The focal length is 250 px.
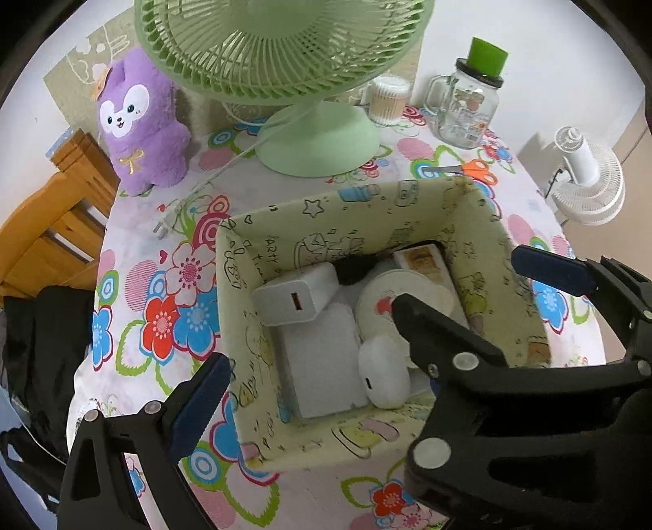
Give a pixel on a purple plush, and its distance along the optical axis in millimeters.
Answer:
(142, 122), 194 millimeters

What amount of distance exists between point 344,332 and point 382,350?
33mm

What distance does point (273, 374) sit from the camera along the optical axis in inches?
6.45

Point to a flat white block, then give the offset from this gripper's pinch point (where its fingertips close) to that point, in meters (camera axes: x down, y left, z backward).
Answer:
[321, 358], offset (0.018, 0.005, -0.044)

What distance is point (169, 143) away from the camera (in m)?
0.240

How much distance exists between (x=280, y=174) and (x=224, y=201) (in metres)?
0.077

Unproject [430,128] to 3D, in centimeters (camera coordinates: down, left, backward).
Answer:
(-25.9, -16.9, -33.2)

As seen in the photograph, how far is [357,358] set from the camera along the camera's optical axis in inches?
6.79

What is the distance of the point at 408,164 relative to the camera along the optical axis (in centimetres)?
29.5

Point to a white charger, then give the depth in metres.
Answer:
[295,300], 0.161 metres

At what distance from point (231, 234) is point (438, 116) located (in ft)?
1.167

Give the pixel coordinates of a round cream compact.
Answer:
(387,302)

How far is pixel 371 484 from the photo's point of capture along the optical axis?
0.558ft

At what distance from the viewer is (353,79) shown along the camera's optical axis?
6.34 inches

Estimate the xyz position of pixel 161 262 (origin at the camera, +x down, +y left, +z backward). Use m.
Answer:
(-0.026, 0.197, -0.248)

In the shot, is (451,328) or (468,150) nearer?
(451,328)

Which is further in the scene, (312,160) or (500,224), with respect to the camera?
(312,160)

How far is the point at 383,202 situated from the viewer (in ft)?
0.532

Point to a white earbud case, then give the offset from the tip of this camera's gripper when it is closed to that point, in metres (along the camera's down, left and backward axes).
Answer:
(383,377), offset (0.025, -0.035, -0.020)

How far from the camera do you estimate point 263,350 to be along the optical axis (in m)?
0.158

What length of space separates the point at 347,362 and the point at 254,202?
0.209 metres

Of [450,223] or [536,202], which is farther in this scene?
[536,202]

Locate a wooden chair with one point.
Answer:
(53, 228)
